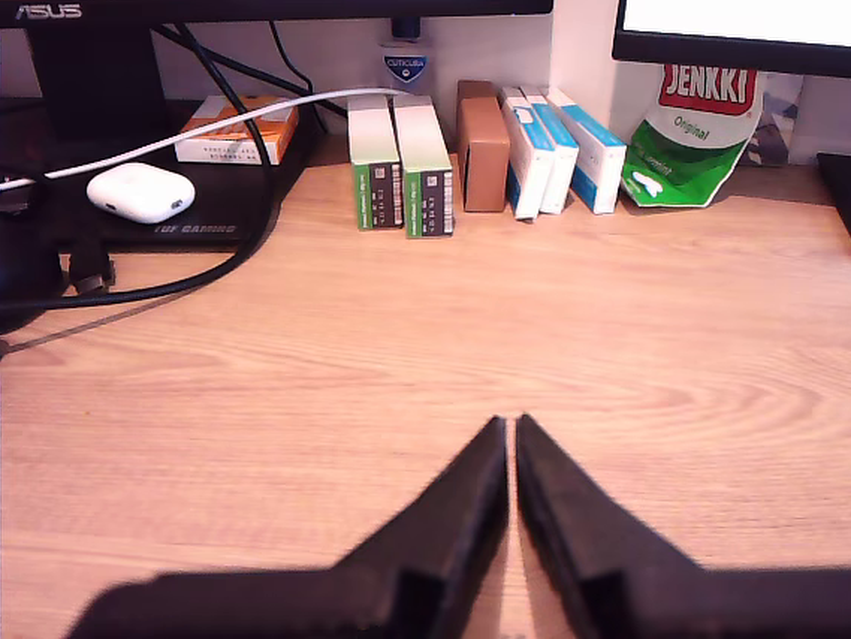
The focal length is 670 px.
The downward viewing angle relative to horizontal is 35 degrees.
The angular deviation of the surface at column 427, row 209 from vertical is 3 degrees.
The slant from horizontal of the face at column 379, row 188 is 87 degrees.
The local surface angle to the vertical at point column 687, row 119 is 21 degrees.
